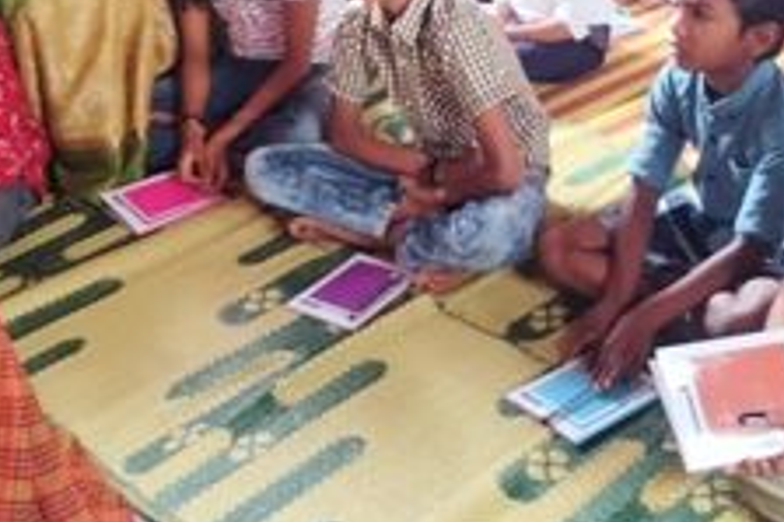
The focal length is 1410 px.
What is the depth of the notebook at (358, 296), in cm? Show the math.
Opposite edges: (289, 302), (411, 283)
Real size: about 22.7 cm
Size in pixels = sqrt((411 - 289)^2 + (302 - 283)^2) = 123 px
Depth = focal length * real size / size in pixels = 1410 * 22.7 / 123 = 260.2 cm
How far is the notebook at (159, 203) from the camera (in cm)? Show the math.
Opposite edges: (117, 221), (206, 186)
Real size: about 20.0 cm
Size in pixels = sqrt((206 - 117)^2 + (221 - 186)^2) = 96 px
Depth = focal length * real size / size in pixels = 1410 * 20.0 / 96 = 293.8 cm
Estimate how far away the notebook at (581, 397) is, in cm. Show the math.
Opposite edges: (505, 400), (656, 394)
Real size: about 24.1 cm
Size in pixels = sqrt((656 - 505)^2 + (400 - 394)^2) = 151 px
Depth = focal length * real size / size in pixels = 1410 * 24.1 / 151 = 225.0 cm
